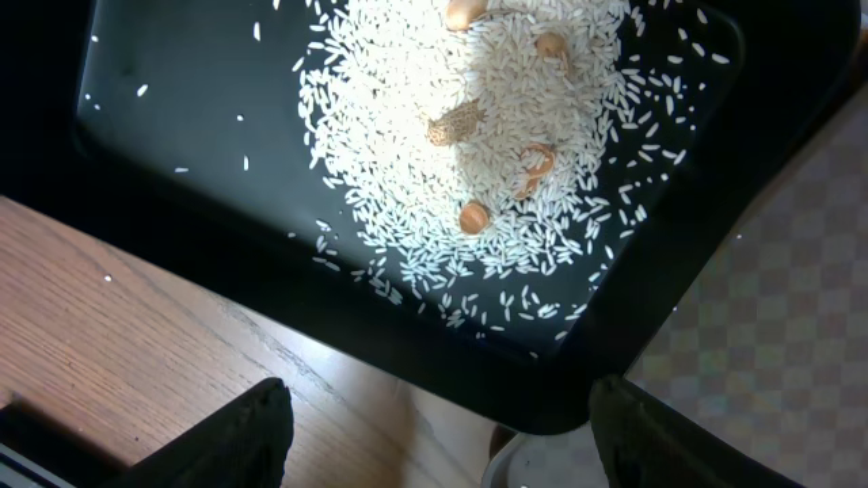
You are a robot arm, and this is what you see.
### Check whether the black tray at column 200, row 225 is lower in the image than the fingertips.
no

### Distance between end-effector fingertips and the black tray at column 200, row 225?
6.2 inches

